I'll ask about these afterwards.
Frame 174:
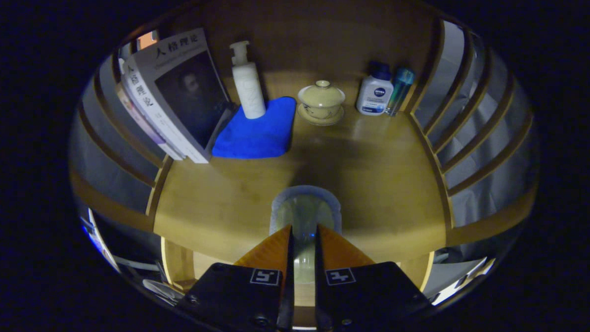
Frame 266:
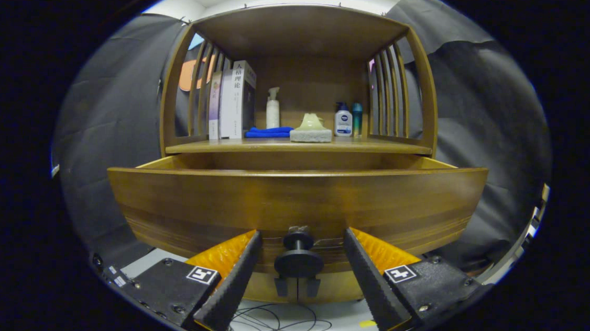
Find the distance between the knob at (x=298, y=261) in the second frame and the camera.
10.6 cm.

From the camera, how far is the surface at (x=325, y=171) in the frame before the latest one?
23.7 cm.

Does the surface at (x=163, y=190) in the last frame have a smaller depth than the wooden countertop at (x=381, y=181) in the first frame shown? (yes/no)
Yes.

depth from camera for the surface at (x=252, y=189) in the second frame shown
13.5 cm.

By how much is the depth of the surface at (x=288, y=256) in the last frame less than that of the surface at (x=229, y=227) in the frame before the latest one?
9.4 cm.

